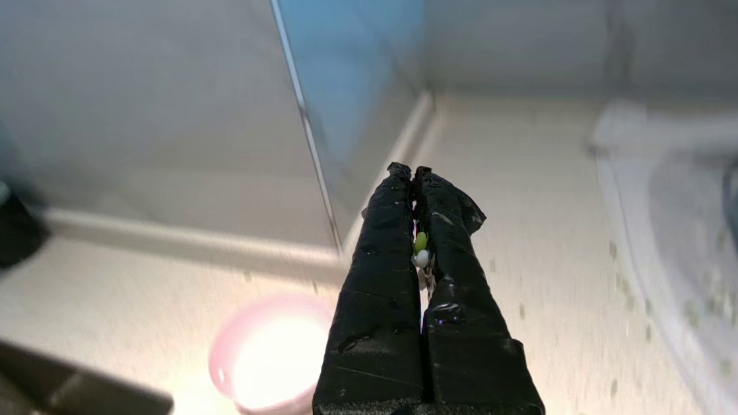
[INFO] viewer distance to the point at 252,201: 45.4cm
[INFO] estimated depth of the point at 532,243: 49.2cm
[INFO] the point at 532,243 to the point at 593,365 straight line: 15.5cm
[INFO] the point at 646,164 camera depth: 56.0cm
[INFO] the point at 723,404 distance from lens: 33.0cm
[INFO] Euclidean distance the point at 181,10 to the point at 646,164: 56.6cm
